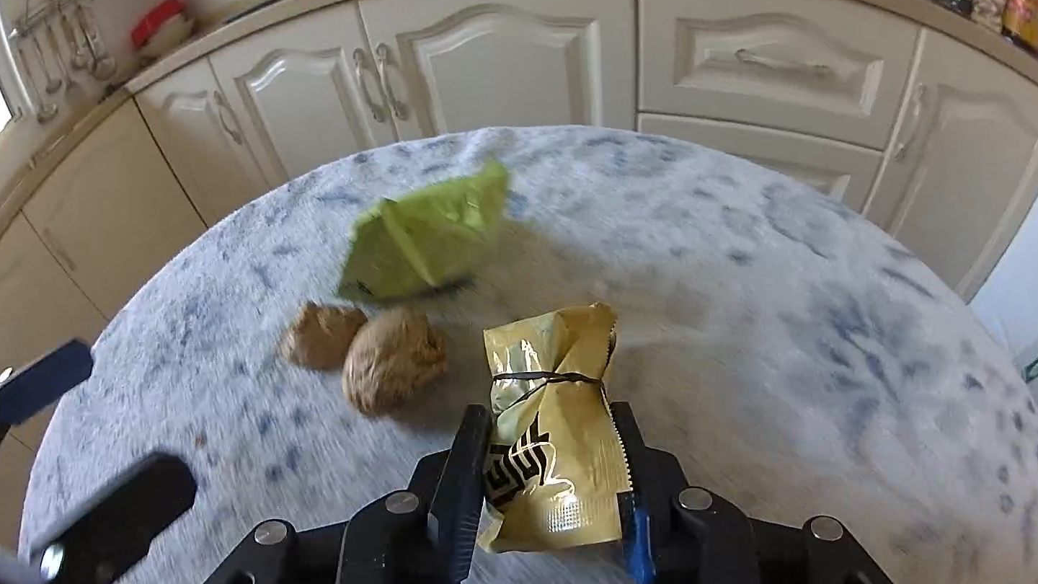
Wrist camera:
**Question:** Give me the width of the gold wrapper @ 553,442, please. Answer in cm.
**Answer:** 2.9 cm

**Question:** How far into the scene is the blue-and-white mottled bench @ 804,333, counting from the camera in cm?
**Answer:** 14.0 cm

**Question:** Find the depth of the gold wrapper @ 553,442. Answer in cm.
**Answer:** 9.5 cm

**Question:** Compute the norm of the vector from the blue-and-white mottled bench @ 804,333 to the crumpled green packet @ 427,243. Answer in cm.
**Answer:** 13.1 cm

